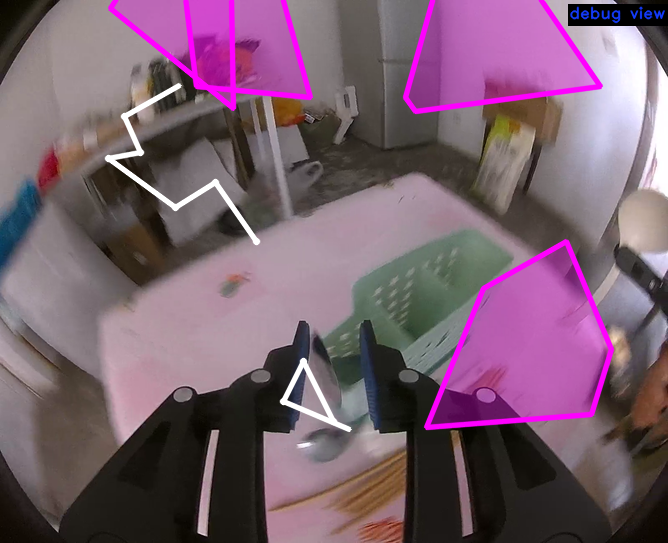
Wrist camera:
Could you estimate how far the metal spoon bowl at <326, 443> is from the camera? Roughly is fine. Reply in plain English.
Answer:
23 cm from the camera.
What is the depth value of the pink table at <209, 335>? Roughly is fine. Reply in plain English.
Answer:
Close to 33 cm.
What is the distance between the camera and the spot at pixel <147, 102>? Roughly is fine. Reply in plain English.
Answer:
It's roughly 62 cm from the lens.
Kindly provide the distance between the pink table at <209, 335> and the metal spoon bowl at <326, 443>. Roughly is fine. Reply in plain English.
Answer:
Around 22 cm, point to point.
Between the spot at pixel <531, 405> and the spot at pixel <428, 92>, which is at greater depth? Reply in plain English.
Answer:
It's the spot at pixel <428, 92>.
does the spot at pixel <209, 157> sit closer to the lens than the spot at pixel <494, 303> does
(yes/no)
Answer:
no
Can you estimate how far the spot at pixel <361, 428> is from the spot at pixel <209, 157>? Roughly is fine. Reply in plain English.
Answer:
Roughly 150 cm in a straight line.
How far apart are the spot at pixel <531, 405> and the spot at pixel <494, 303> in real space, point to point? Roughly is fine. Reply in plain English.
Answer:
Somewhere around 17 cm.
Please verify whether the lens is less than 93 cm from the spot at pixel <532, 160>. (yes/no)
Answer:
no
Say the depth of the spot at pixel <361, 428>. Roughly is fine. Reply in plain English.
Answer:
24 cm or so.
